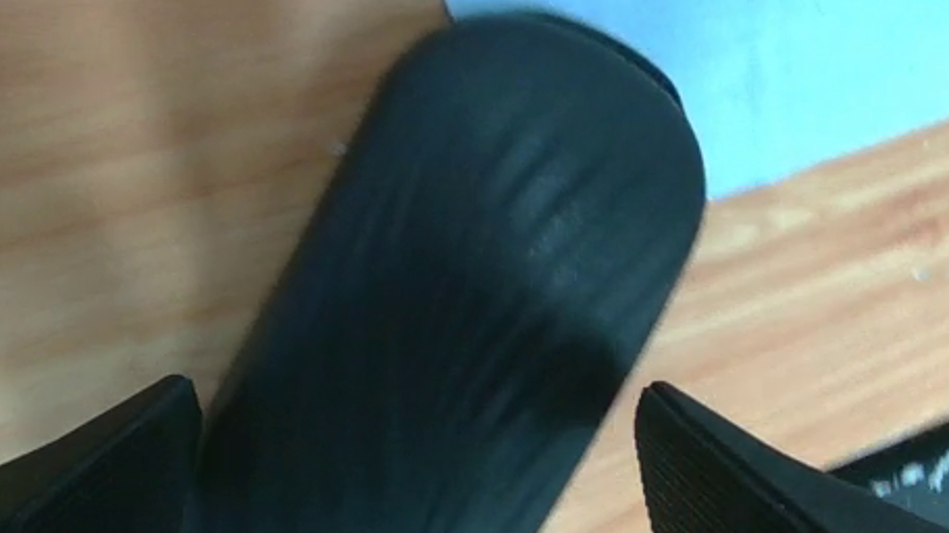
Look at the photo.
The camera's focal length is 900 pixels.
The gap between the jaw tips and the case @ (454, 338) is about 1.2 centimetres.
